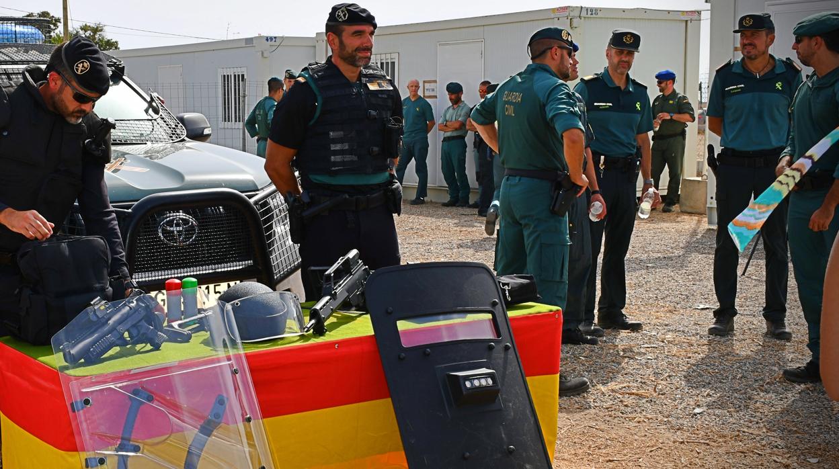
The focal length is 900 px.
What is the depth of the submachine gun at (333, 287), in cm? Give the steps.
Edges: (355, 249), (323, 335)
Real size ≈ 34.6 cm
Apparent size = √((355 − 323)² + (335 − 249)²) = 92 px
Distance = focal length × real size / apparent size = 900 × 34.6 / 92 = 338.5 cm
